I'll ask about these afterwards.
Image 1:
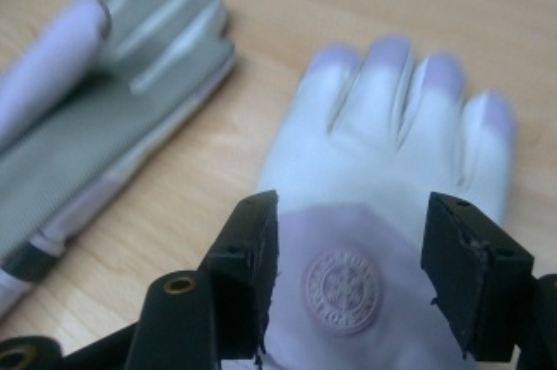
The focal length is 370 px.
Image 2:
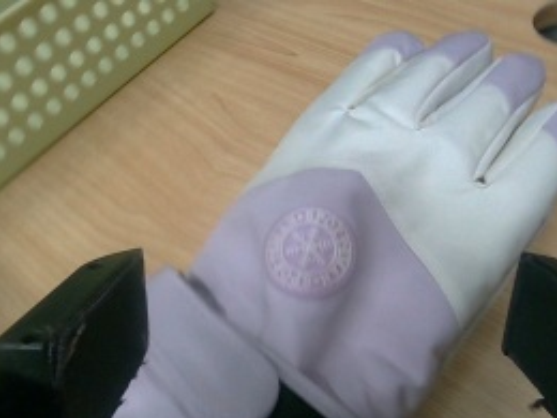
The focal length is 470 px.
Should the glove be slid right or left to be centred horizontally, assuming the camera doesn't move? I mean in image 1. right
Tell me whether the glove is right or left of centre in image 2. right
